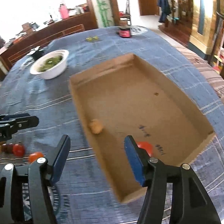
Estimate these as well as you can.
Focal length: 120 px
Could you figure out which of the pink label at column 124, row 32 and the small tan fruit at column 96, row 126 is farther away? Answer in a sentence. Comparing how far the pink label at column 124, row 32 and the small tan fruit at column 96, row 126 are from the camera, the farther is the pink label.
Do you know how wide the small tan fruit at column 96, row 126 is (cm)? Answer in a sentence. Side to side, the width of the small tan fruit at column 96, row 126 is about 2.5 centimeters.
Which would the camera see as farther away: the shallow cardboard box at column 149, row 109 or the wooden sideboard at column 47, row 31? Answer in a sentence. In terms of distance to the camera, between the shallow cardboard box at column 149, row 109 and the wooden sideboard at column 47, row 31 the larger belongs to the wooden sideboard.
